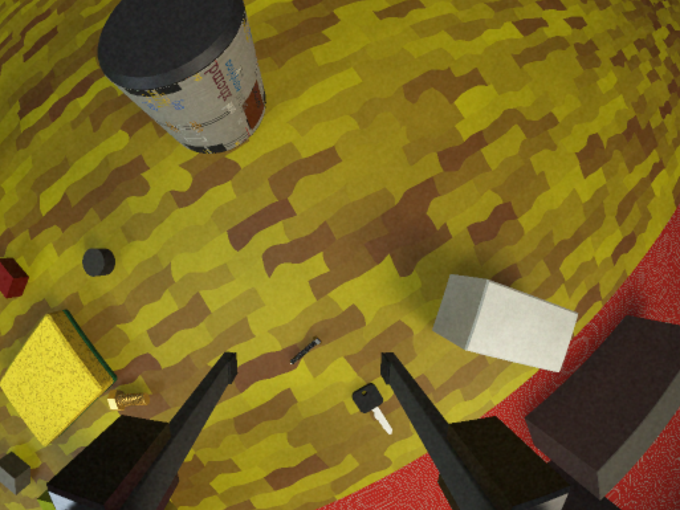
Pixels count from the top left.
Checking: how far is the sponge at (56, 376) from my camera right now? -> 0.179 meters
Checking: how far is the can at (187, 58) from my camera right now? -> 0.112 meters
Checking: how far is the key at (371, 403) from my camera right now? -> 0.229 meters
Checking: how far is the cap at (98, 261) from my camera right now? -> 0.195 meters
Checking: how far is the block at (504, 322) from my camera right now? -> 0.184 meters
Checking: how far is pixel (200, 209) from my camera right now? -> 0.219 meters
